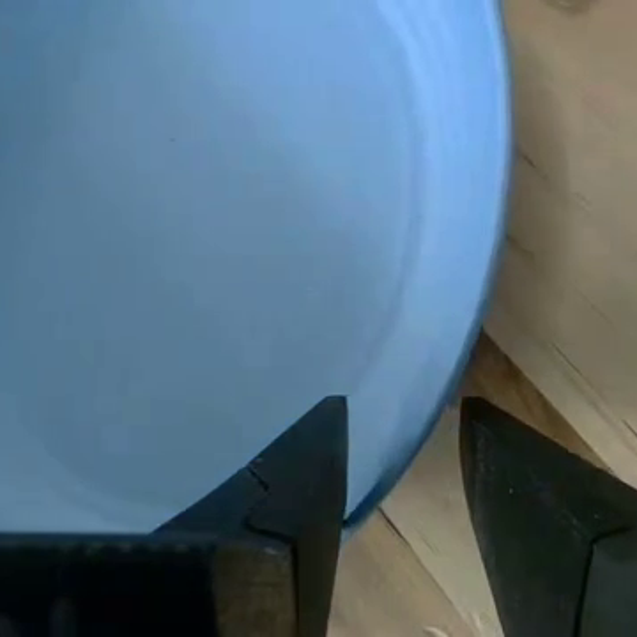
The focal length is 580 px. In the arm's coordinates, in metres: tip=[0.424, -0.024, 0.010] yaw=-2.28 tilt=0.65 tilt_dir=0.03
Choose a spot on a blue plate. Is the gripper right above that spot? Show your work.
Blue plate: pixel (181, 197)
Spot straight below the gripper: (417, 422)
Error right in the image ≈ -0.067 m
Error up in the image ≈ 0.057 m
Image right, in the arm's axes = (cos(yaw), sin(yaw)) = (cos(-2.28), sin(-2.28)) = (-0.651, -0.759)
Image up, in the arm's axes = (-sin(yaw), cos(yaw)) = (0.759, -0.651)
Move = error right × image right + error up × image up = -0.067 × (-0.651, -0.759) + 0.057 × (0.759, -0.651) = (0.087, 0.014) m
Target = tip + move = (0.424, -0.024) + (0.087, 0.014) = (0.511, -0.010) m
Distance to move = √(0.087² + 0.014²) = 0.088 m
Lined up (within 0.02 m)? 0.088 ≥ 0.02, so no
